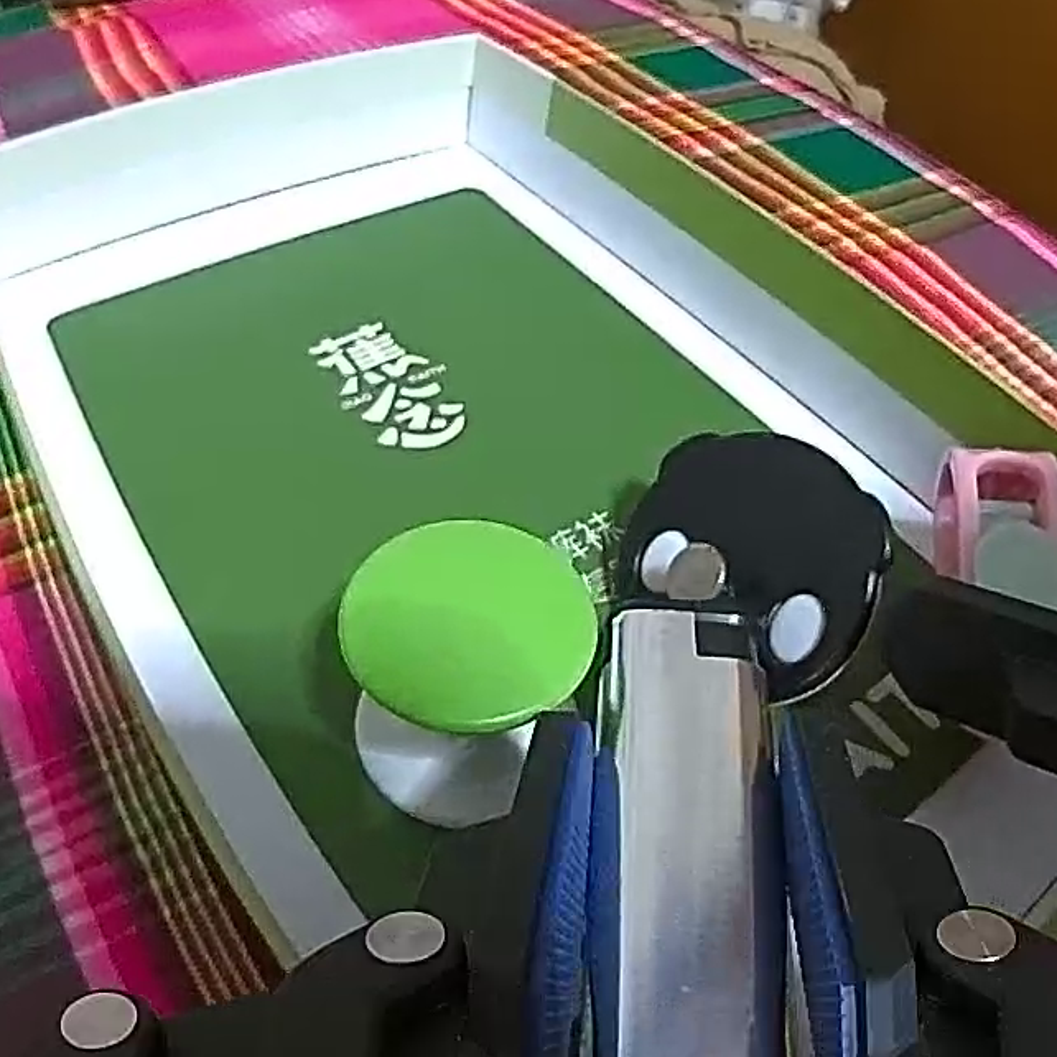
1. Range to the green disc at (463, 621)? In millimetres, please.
Close to 127 millimetres.
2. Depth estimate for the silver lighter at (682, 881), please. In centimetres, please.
10 centimetres or so.
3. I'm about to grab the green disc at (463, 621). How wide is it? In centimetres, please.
Something like 3 centimetres.
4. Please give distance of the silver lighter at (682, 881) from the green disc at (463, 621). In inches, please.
It comes to 2 inches.
